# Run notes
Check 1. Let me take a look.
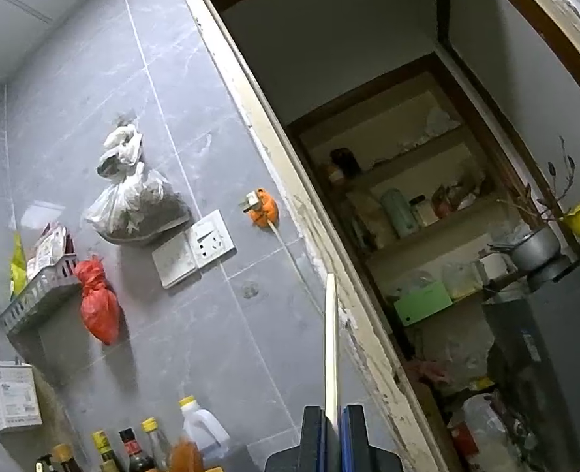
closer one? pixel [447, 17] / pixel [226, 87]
pixel [226, 87]

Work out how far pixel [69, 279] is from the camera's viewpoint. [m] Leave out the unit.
0.79

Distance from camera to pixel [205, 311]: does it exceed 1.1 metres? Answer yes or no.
No.

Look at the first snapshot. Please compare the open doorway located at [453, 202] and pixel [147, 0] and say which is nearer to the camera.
pixel [147, 0]

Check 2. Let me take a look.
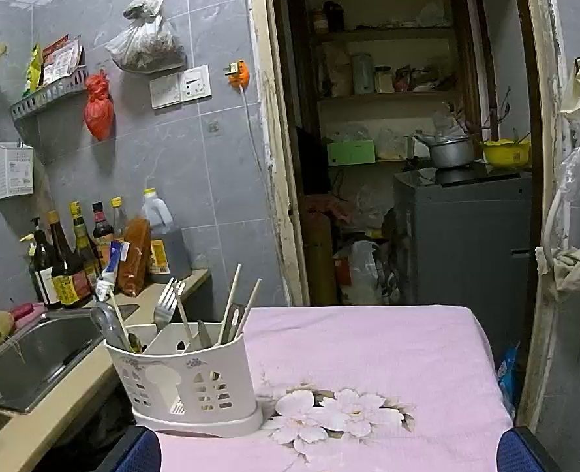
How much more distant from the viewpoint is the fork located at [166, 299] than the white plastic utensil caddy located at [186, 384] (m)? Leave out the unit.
0.07

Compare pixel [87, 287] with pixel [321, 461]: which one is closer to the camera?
pixel [321, 461]

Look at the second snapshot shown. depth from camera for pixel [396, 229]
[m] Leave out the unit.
1.72

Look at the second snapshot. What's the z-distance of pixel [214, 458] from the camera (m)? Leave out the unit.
0.40

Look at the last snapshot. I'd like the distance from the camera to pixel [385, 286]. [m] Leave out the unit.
1.98

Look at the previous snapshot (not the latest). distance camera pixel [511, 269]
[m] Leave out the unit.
1.63

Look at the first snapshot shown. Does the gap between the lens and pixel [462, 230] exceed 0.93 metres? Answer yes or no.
Yes.

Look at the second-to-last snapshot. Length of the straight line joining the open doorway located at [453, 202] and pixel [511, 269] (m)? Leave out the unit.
0.44

